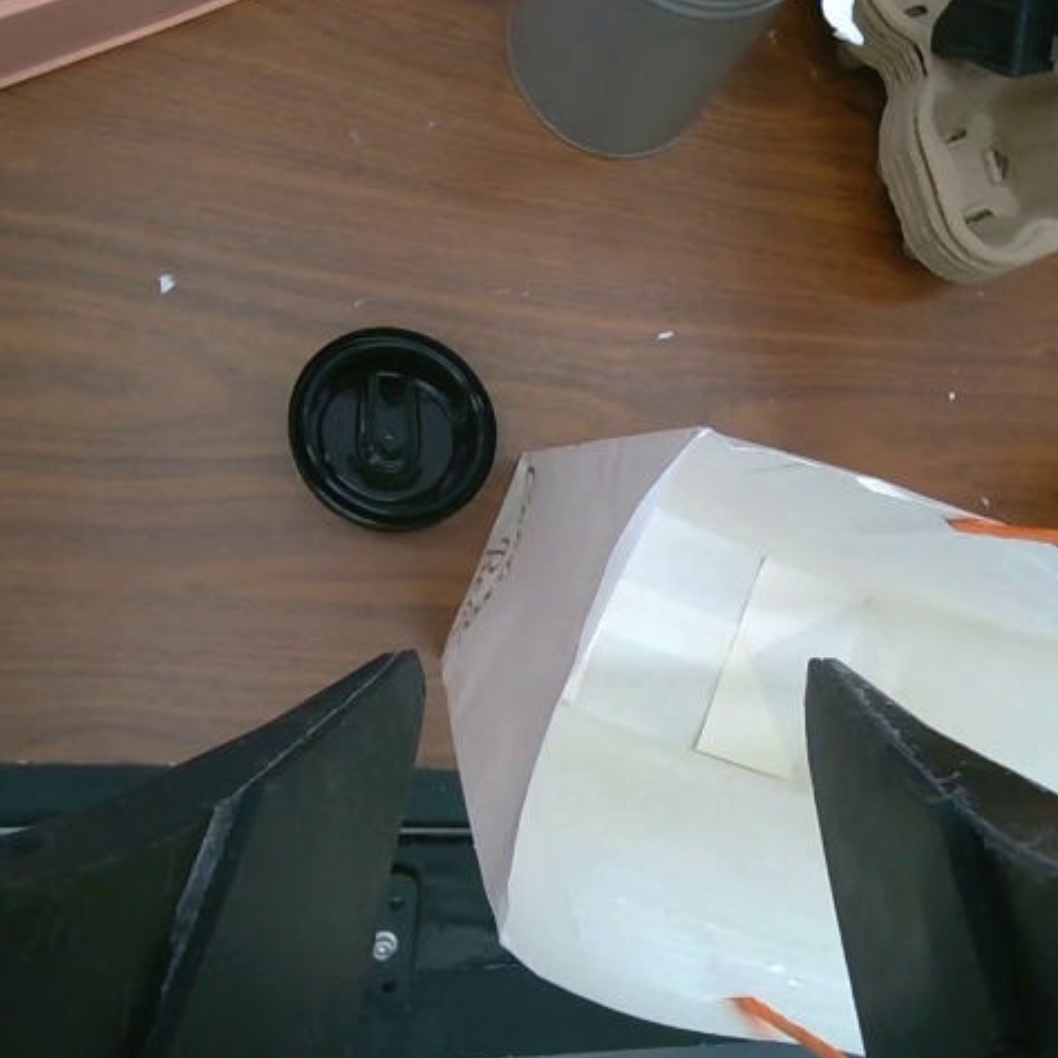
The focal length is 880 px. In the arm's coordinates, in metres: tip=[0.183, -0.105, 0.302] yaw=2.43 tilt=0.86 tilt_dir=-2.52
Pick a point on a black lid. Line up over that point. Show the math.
Black lid: pixel (392, 417)
Going straight down, the gripper lands at: (478, 579)
Offset right in the image ≈ -0.038 m
Offset up in the image ≈ 0.074 m
Image right, in the arm's axes = (cos(yaw), sin(yaw)) = (cos(2.43), sin(2.43)) = (-0.757, 0.653)
Image up, in the arm's axes = (-sin(yaw), cos(yaw)) = (-0.653, -0.757)
Move = offset right * image right + offset up * image up = -0.038 * (-0.757, 0.653) + 0.074 * (-0.653, -0.757) = (-0.020, -0.081) m
New position = tip + move = (0.183, -0.105) + (-0.020, -0.081) = (0.163, -0.186) m
Length of the move = sqrt((-0.020)^2 + (-0.081)^2) = 0.083 m
Lined up to begin with (within 0.02 m)? 0.083 >= 0.02, so no
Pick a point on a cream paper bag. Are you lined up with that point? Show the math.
Cream paper bag: pixel (667, 573)
Going straight down, the gripper lands at: (478, 579)
Offset right in the image ≈ 0.099 m
Offset up in the image ≈ 0.001 m
Image right, in the arm's axes = (cos(yaw), sin(yaw)) = (cos(2.43), sin(2.43)) = (-0.757, 0.653)
Image up, in the arm's axes = (-sin(yaw), cos(yaw)) = (-0.653, -0.757)
Move = offset right * image right + offset up * image up = 0.099 * (-0.757, 0.653) + 0.001 * (-0.653, -0.757) = (-0.076, 0.064) m
New position = tip + move = (0.183, -0.105) + (-0.076, 0.064) = (0.107, -0.041) m
Length of the move = sqrt((-0.076)^2 + 0.064^2) = 0.099 m
Lined up (within 0.02 m)? 0.099 >= 0.02, so no
